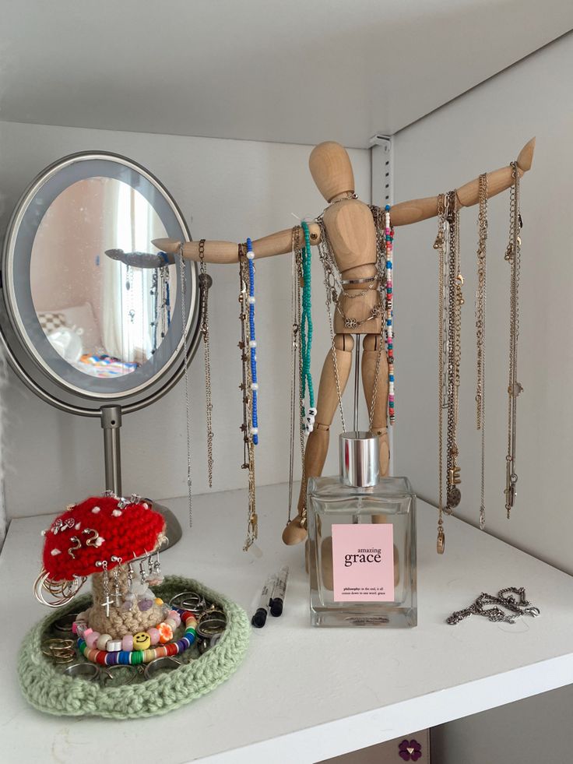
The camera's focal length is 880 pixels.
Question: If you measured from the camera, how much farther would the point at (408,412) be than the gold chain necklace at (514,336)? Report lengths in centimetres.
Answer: 23.8 cm

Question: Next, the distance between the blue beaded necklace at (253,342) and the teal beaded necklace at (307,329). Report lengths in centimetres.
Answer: 5.0 cm

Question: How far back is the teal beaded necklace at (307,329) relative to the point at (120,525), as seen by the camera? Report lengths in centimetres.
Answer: 15.3 cm

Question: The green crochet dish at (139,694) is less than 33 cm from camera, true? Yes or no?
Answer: No

